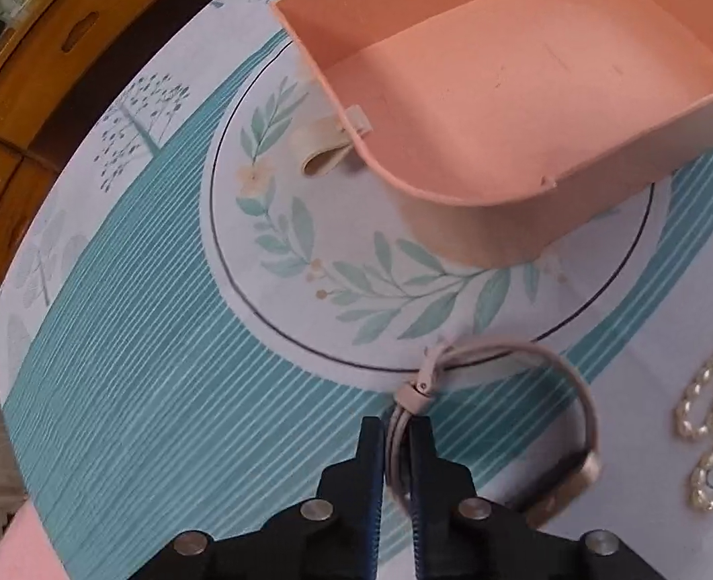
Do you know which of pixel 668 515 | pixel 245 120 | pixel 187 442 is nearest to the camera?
pixel 668 515

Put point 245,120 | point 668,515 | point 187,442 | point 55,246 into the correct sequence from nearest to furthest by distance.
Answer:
point 668,515 < point 187,442 < point 245,120 < point 55,246

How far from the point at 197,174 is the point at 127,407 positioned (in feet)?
0.396

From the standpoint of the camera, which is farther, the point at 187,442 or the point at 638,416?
the point at 187,442

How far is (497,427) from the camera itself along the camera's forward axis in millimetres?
120

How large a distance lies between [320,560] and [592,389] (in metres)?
0.096

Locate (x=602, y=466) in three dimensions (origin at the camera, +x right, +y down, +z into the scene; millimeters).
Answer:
(76, 55, 104)

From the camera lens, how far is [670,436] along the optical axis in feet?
0.321

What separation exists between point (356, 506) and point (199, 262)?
0.136 metres

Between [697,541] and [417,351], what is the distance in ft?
0.406

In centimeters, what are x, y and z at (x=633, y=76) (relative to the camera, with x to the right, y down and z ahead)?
(11.2, -9.2, 12.7)

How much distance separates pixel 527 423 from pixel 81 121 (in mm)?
885

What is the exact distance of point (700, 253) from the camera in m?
0.107

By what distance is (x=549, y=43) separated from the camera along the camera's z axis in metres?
0.144

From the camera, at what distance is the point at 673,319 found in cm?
10.7

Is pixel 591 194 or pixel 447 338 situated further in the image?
pixel 447 338

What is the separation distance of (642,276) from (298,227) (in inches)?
5.09

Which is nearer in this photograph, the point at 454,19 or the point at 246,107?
the point at 454,19

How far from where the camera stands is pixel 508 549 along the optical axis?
2.36 inches

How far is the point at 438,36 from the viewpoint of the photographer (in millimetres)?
162

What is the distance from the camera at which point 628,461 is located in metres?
0.102

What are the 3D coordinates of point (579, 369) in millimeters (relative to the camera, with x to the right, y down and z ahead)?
(70, 24, 115)

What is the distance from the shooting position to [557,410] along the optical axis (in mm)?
115
